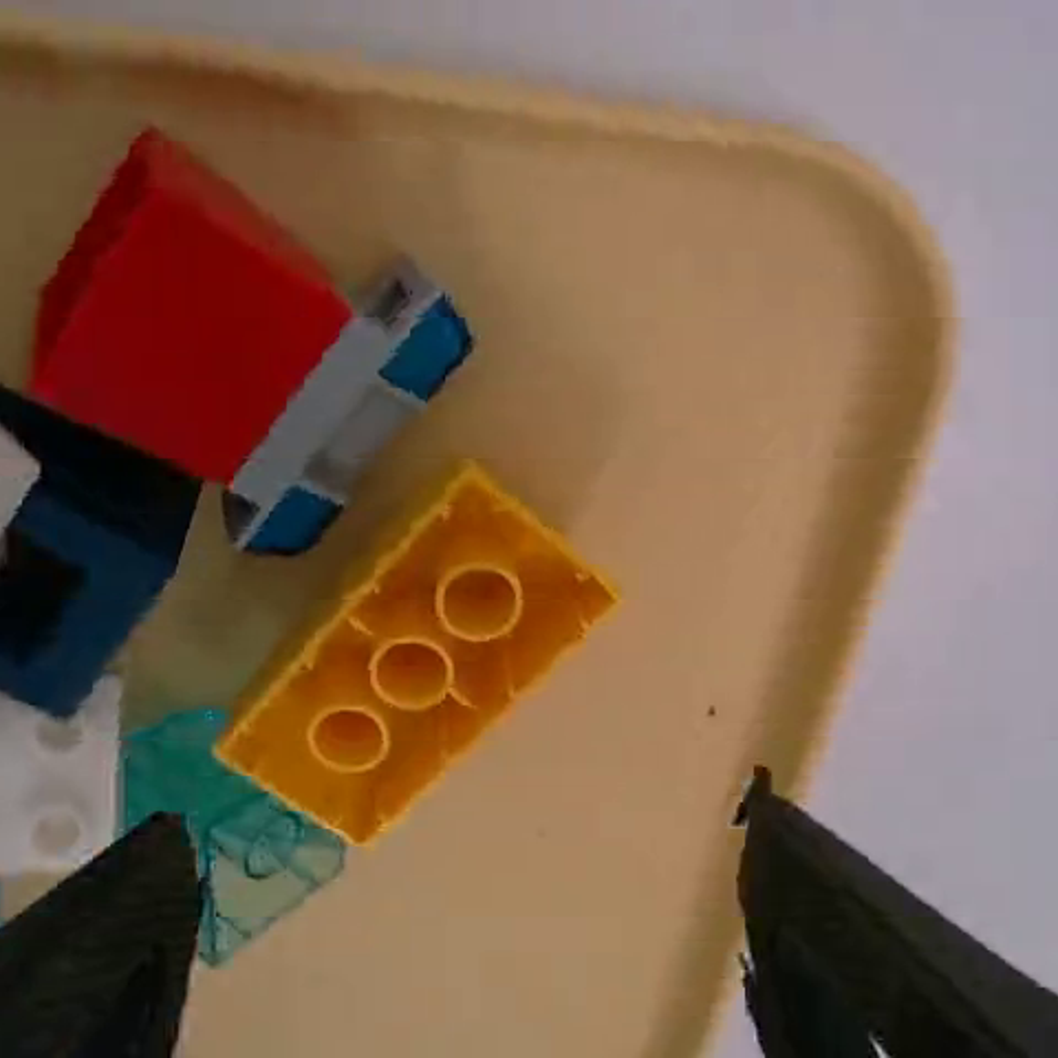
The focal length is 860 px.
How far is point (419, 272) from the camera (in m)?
0.13
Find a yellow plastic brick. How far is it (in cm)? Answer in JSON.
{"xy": [468, 605], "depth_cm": 13.4}
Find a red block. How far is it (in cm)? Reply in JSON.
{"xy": [188, 314], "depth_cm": 11.2}
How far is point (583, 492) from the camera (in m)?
0.15
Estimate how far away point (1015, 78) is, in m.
0.13
